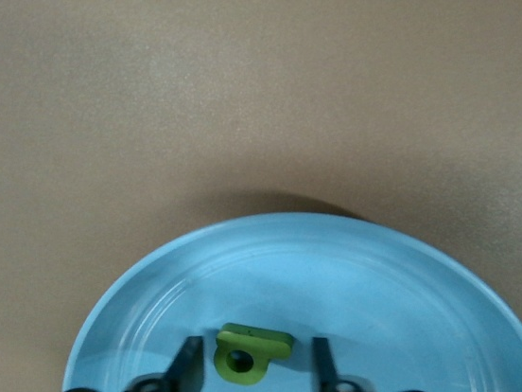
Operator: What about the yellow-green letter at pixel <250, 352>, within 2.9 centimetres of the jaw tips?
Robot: Yes
